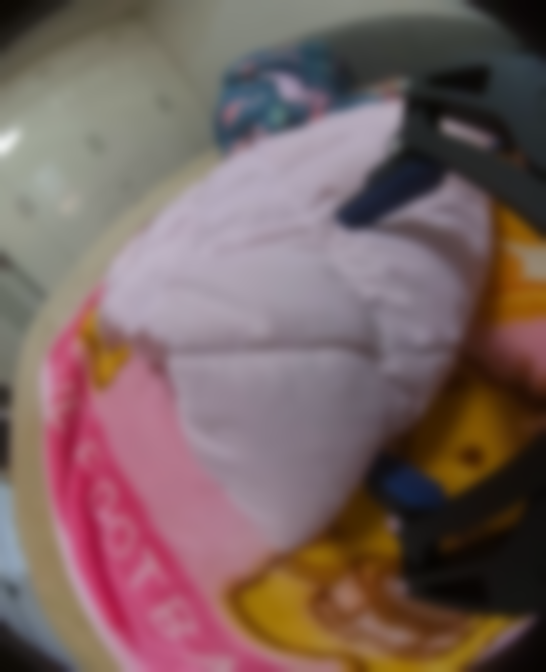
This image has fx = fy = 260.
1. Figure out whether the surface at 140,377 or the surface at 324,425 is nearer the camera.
The surface at 324,425
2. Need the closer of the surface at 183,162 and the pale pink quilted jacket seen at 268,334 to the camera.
The pale pink quilted jacket seen at 268,334
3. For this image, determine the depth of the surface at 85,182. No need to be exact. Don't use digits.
One hundred fifty-two centimetres
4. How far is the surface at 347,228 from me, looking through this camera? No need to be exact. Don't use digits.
Ten centimetres
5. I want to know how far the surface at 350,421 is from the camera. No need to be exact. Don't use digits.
Seven centimetres
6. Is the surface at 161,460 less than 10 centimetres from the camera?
No
